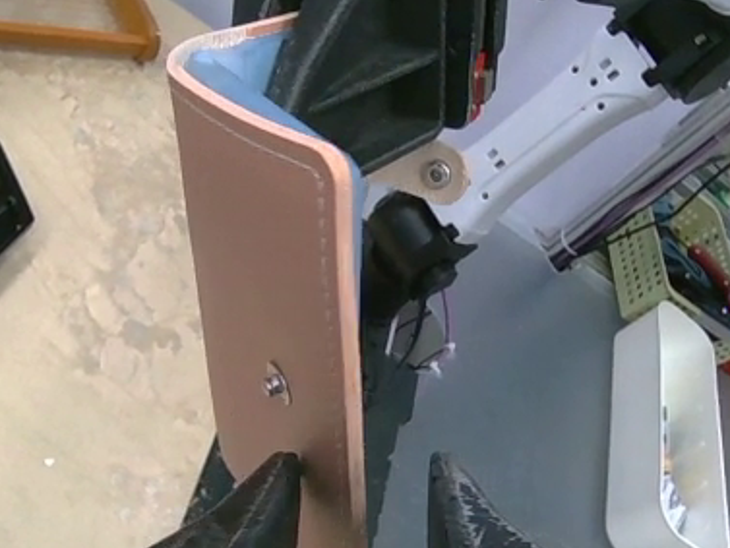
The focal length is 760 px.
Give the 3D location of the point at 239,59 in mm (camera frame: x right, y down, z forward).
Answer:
(-29, -49, 180)

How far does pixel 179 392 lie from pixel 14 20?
1.224ft

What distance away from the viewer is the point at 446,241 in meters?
0.623

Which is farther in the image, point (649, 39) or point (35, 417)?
point (649, 39)

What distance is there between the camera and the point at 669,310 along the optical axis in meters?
0.919

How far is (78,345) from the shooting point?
0.555 meters

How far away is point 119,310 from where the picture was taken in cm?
59.1

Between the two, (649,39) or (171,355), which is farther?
(171,355)

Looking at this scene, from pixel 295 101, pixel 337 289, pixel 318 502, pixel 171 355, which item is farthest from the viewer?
pixel 171 355

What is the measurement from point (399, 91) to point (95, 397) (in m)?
0.397

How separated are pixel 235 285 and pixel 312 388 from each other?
0.116 feet

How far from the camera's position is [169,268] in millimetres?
641

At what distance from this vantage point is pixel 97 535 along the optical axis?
0.486m

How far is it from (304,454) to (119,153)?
1.898 ft

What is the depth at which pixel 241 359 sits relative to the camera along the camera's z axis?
17.7cm

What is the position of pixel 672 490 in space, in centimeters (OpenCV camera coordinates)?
(34.4, 24.1, 80.3)

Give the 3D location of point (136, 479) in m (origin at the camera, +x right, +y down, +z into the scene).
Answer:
(-0.159, 0.143, 0.522)

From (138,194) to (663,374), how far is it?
23.38 inches

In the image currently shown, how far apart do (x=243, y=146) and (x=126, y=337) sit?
47.4 cm

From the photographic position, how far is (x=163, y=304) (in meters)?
0.617

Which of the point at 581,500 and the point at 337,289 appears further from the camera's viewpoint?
the point at 581,500

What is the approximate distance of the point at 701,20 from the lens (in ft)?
1.675

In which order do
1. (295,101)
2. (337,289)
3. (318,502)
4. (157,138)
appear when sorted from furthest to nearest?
(157,138), (295,101), (318,502), (337,289)
